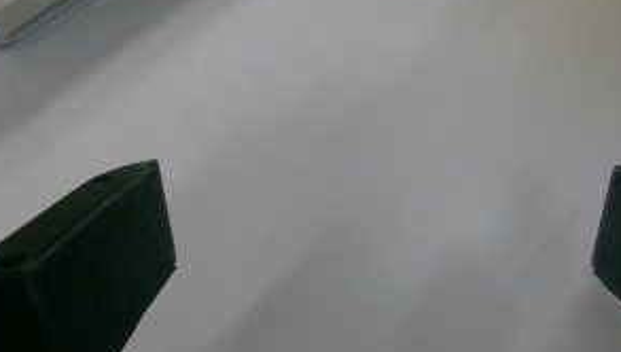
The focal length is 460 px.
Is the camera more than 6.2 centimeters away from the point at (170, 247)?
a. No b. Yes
b. Yes

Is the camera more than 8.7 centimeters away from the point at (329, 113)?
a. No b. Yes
b. Yes

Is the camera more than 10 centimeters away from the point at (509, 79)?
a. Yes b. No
a. Yes

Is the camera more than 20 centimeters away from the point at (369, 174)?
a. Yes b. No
b. No

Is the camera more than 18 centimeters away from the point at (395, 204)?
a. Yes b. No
b. No

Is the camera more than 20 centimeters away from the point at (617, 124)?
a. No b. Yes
a. No

